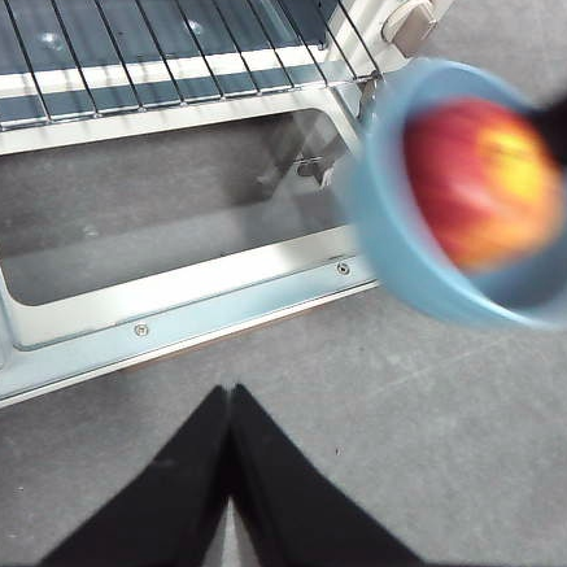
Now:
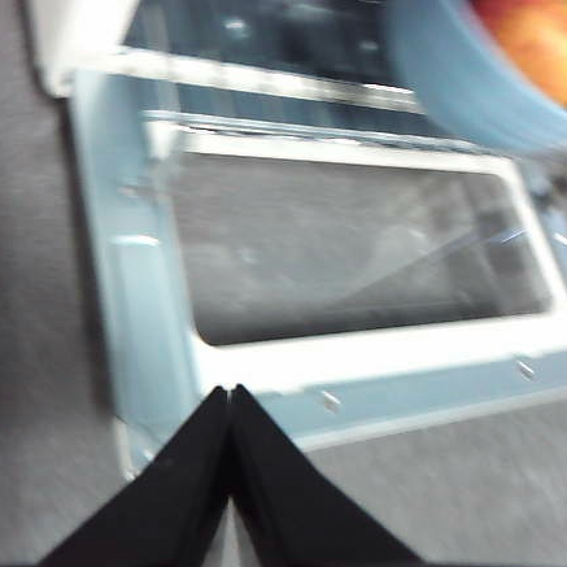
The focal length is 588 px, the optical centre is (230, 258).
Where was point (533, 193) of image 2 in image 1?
[355, 116]
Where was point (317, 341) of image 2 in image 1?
[128, 282]
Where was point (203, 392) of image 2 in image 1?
[19, 341]
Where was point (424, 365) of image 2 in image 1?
[237, 282]
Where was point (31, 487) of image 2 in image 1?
out of view
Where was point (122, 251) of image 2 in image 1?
out of view
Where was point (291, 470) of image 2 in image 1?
on the gripper
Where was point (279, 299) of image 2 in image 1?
[125, 259]
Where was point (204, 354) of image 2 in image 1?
[19, 312]
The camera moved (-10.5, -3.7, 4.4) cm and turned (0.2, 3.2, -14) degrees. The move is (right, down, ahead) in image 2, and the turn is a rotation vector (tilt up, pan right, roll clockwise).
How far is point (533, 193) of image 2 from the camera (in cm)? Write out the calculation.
Match in image 1: (355, 116)
Lens distortion: small
Corrected for the turn = (355, 116) rotated by (-0.2, -3.2, 14) degrees = (351, 150)
Disparity in x = 351 − 533 = -182 px
Pixels from centre = 351 − 230 = 121 px
Depth = (focal length × move right − pixels from centre × move ahead) / disparity = (588 × (-10.5) − 121 × 4.4) / (-182) = (-6174 − 532.4) / (-182) = -6706.4 / (-182) = 36.8 cm
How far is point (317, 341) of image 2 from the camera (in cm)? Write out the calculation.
Match in image 1: (128, 282)
Lens distortion: small
Corrected for the turn = (128, 282) rotated by (-0.2, -3.2, 14) degrees = (91, 255)
Disparity in x = 91 − 317 = -226 px
Pixels from centre = 91 − 230 = -139 px
Depth = (focal length × move right − pixels from centre × move ahead) / disparity = (588 × (-10.5) − (-139) × 4.4) / (-226) = (-6174 − (-611.6)) / (-226) = -5562.4 / (-226) = 24.6 cm
